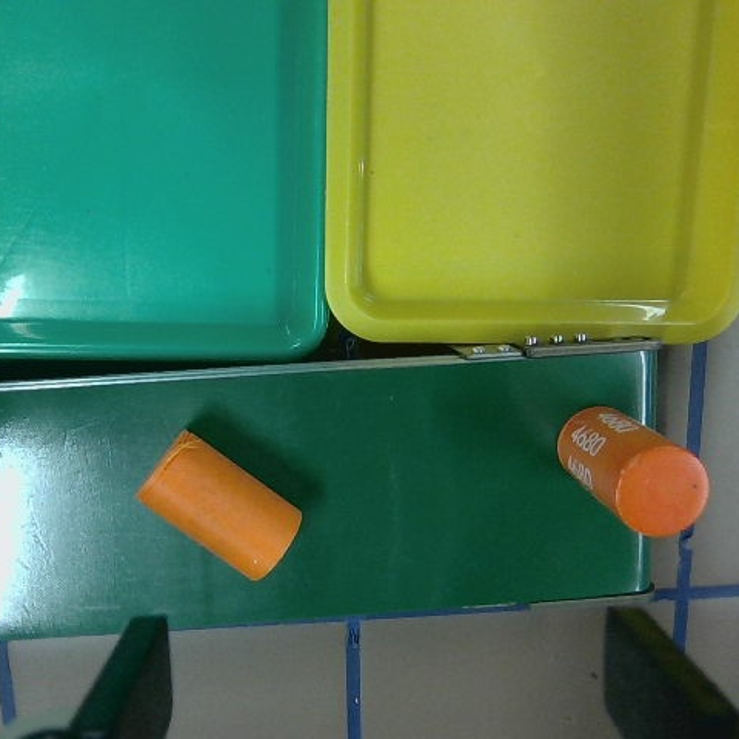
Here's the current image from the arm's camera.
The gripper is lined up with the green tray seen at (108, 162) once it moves 14.8 centimetres left and 15.3 centimetres up.
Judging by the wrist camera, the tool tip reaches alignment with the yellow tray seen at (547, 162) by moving up.
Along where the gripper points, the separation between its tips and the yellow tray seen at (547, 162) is 31.2 centimetres.
